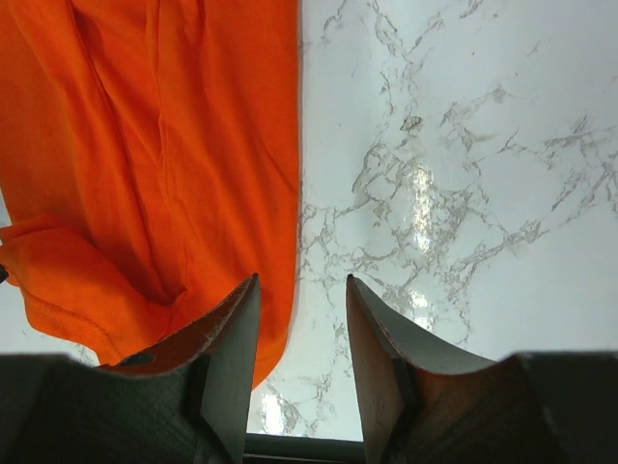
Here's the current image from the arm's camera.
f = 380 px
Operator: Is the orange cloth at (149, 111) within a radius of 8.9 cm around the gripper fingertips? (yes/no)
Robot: no
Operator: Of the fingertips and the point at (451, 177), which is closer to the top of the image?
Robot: the point at (451, 177)
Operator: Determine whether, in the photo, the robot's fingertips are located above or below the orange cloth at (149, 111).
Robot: below
